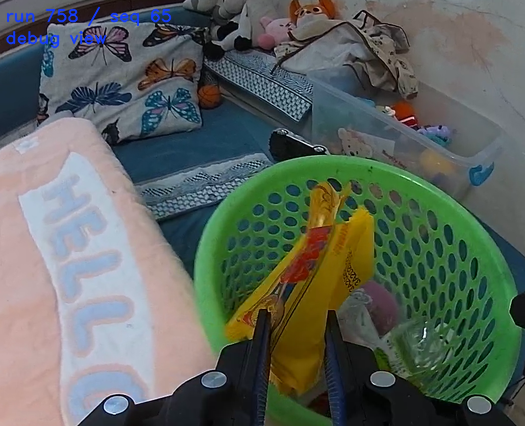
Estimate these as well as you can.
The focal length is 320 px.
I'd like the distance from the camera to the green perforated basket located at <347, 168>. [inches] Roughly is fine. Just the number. 12
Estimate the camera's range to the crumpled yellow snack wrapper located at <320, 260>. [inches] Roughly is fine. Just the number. 5
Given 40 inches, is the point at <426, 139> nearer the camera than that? Yes
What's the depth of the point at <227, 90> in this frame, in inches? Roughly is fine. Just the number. 43
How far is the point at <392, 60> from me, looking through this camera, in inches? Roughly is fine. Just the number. 28
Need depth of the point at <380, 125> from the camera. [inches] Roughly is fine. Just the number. 23
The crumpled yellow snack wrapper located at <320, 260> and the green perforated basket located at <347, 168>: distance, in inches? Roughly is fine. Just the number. 8
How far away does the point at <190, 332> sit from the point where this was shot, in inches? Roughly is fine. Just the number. 8
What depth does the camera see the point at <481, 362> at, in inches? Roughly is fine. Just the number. 8
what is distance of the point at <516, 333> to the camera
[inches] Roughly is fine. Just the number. 7
